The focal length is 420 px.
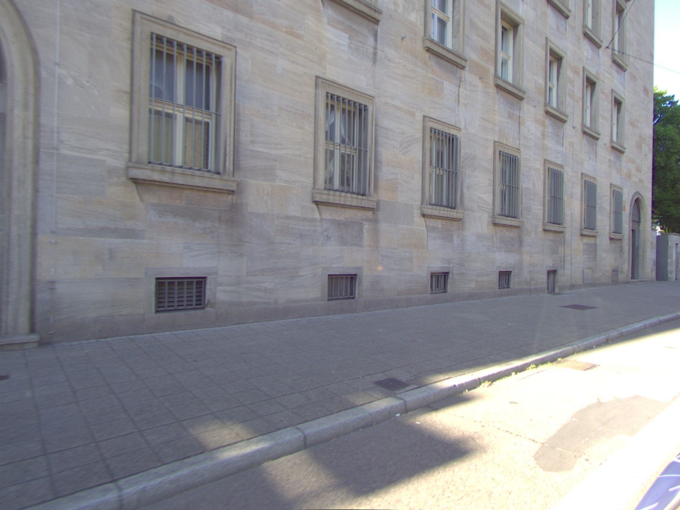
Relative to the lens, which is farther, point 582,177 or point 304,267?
point 582,177

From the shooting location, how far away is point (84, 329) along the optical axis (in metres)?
5.91

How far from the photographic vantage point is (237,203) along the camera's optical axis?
7374 mm

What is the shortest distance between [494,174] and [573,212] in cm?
578

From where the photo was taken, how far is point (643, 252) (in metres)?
22.5

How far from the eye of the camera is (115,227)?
6.16 meters

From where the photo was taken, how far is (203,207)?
6984mm

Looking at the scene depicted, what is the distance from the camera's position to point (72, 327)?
5.84m

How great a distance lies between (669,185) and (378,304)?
35445 millimetres

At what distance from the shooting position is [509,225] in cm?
1322

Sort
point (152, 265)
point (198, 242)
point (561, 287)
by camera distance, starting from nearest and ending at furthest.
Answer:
point (152, 265), point (198, 242), point (561, 287)

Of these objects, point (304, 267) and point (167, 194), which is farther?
point (304, 267)

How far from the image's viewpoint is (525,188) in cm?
1390

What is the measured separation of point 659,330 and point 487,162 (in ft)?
19.7

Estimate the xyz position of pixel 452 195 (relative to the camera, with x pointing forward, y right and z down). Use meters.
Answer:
(11.50, 3.09, -1.57)

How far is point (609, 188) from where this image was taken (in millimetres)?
18656

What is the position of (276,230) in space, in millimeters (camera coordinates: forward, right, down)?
(7869, -1190, -428)

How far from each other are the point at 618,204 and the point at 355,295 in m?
16.5

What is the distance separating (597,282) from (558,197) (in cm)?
488

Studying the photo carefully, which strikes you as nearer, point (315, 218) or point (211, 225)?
point (211, 225)

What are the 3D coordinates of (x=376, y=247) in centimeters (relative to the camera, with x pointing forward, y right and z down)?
(953, 83, -15)

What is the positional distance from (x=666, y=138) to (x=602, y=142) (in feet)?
52.2

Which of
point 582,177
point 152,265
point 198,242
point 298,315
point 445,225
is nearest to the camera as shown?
point 152,265
